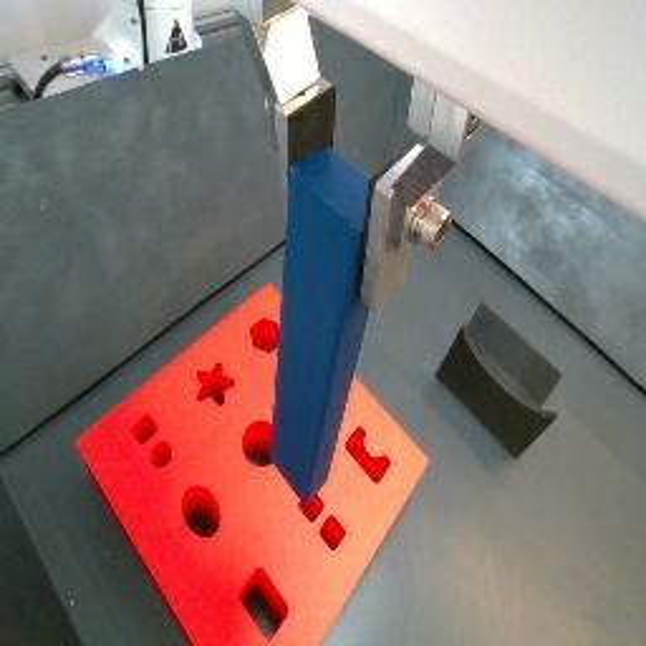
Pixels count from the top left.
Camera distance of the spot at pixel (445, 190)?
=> 67.5 centimetres
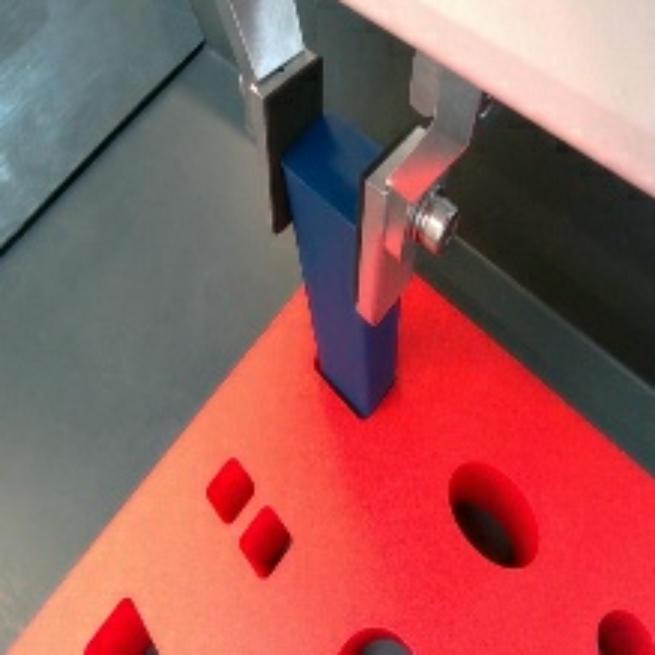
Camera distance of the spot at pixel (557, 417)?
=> 19.6 centimetres
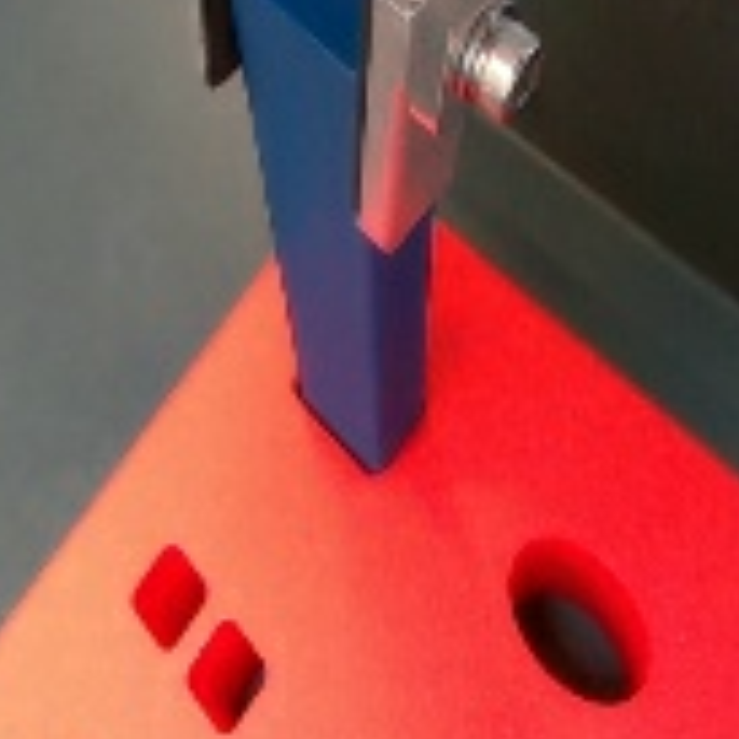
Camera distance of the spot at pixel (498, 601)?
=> 22.8 centimetres
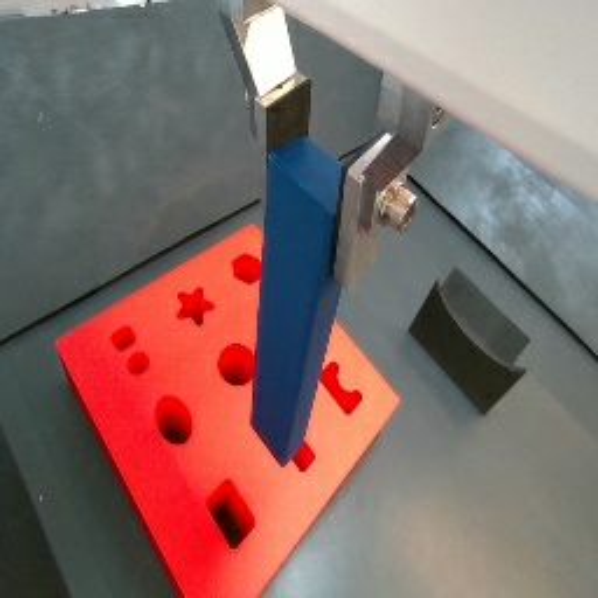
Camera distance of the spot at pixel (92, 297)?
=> 40.2 centimetres
